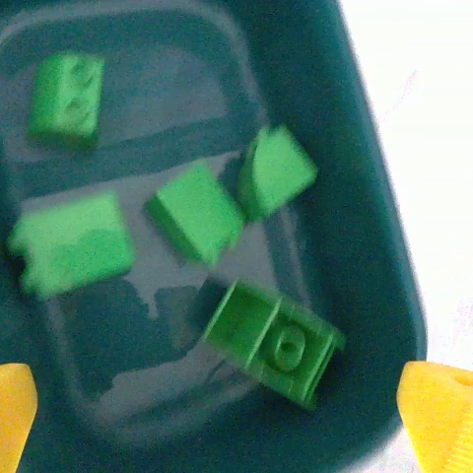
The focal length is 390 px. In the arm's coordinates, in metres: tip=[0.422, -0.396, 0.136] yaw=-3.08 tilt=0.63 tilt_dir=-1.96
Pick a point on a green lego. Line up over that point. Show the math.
Green lego: at (281, 344)
Where the gripper would land: (150, 330)
Gap right in the picture ≈ 0.051 m
Gap up in the picture ≈ -0.003 m
Picture right, in the arm's axes = (cos(yaw), sin(yaw)) = (cos(-3.08), sin(-3.08)) = (-0.998, -0.062)
Picture up, in the arm's axes = (-sin(yaw), cos(yaw)) = (0.062, -0.998)
Move = gap right * picture right + gap up * picture up = 0.051 * (-0.998, -0.062) + (-0.003) * (0.062, -0.998) = (-0.051, 0.000) m
Target = tip + move = (0.422, -0.396) + (-0.051, 0.000) = (0.371, -0.396) m
Length of the move = sqrt((-0.051)^2 + 0.000^2) = 0.051 m
Lined up already (within 0.02 m)? 0.051 >= 0.02, so no
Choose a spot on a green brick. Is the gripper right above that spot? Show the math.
Green brick: at (68, 81)
Where the gripper would land: (150, 330)
Gap right in the picture ≈ -0.040 m
Gap up in the picture ≈ 0.108 m
Picture right, in the arm's axes = (cos(yaw), sin(yaw)) = (cos(-3.08), sin(-3.08)) = (-0.998, -0.062)
Picture up, in the arm's axes = (-sin(yaw), cos(yaw)) = (0.062, -0.998)
Move = gap right * picture right + gap up * picture up = -0.040 * (-0.998, -0.062) + 0.108 * (0.062, -0.998) = (0.047, -0.105) m
Target = tip + move = (0.422, -0.396) + (0.047, -0.105) = (0.469, -0.501) m
Length of the move = sqrt(0.047^2 + (-0.105)^2) = 0.115 m
Lined up (within 0.02 m)? 0.115 >= 0.02, so no
